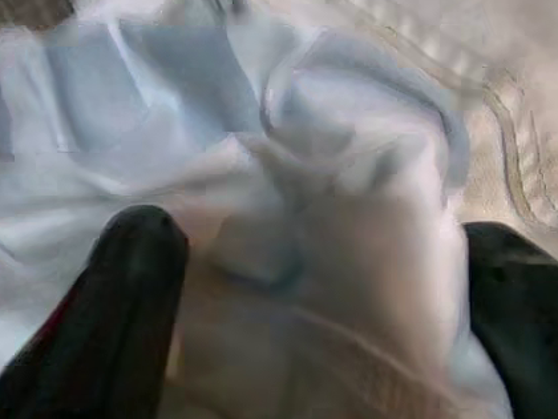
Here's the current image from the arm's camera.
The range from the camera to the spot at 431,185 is 8.3 centimetres.
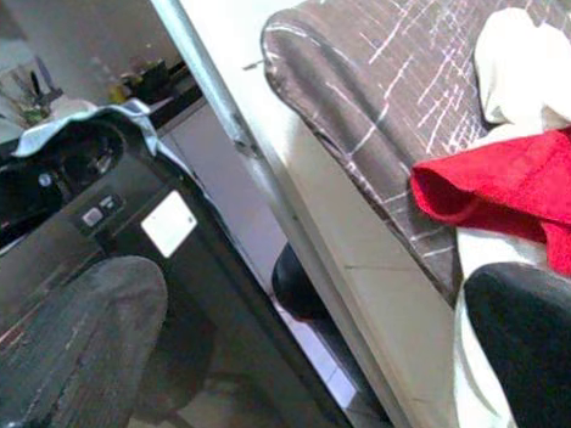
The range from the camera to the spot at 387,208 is 32.9 centimetres.
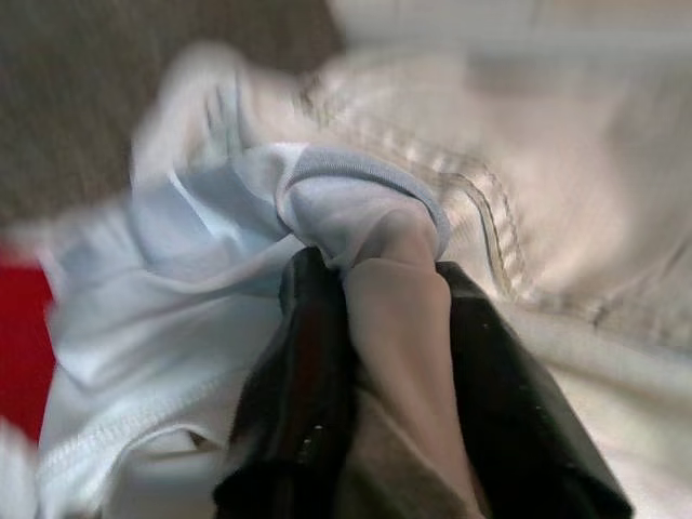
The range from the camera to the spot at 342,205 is 9.1 centimetres.
